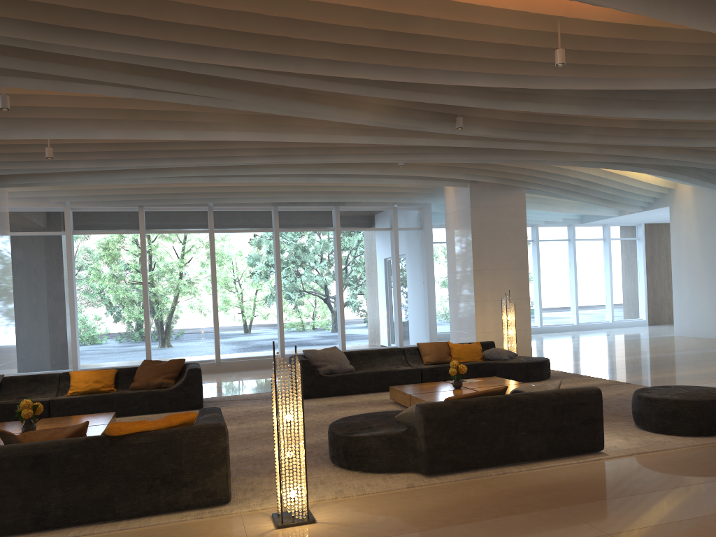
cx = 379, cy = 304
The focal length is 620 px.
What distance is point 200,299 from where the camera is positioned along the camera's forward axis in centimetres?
1326

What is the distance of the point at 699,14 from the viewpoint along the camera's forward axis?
5042 millimetres

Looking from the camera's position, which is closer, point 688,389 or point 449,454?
point 449,454

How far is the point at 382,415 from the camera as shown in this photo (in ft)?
19.1

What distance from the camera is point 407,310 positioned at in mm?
14687

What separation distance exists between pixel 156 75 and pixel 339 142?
2.87 m

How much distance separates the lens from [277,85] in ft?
21.1

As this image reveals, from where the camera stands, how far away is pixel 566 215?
65.6 feet

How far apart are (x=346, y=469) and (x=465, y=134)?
482 centimetres

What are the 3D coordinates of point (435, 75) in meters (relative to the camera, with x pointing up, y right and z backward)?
(2.24, 0.55, -6.06)

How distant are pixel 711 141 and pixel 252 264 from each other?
355 inches

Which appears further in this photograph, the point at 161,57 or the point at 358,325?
the point at 358,325

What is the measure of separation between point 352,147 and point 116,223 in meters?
6.18

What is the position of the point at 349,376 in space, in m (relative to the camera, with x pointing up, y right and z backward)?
(-1.06, -0.43, -9.09)

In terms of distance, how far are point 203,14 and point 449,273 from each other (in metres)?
9.05

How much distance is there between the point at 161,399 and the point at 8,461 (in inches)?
171

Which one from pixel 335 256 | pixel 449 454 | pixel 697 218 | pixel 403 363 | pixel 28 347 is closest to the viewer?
pixel 449 454

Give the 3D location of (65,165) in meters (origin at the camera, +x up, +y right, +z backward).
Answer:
(2.00, -4.51, -8.91)

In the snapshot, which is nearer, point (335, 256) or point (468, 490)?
point (468, 490)

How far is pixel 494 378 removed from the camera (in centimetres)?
864

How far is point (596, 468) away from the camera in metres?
4.95

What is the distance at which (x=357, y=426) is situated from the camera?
541 cm

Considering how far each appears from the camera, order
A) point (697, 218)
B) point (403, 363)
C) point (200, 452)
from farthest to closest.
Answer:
point (697, 218)
point (403, 363)
point (200, 452)
